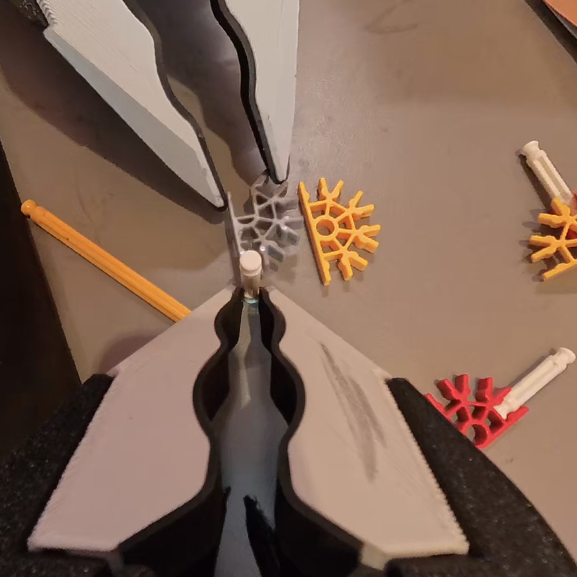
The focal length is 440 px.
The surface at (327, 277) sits 15.5 centimeters from the camera.
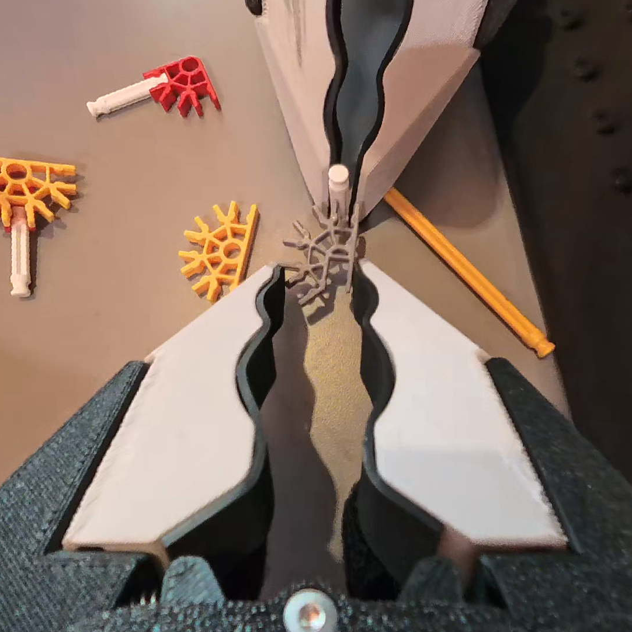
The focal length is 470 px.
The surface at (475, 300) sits 16.3 centimeters from the camera.
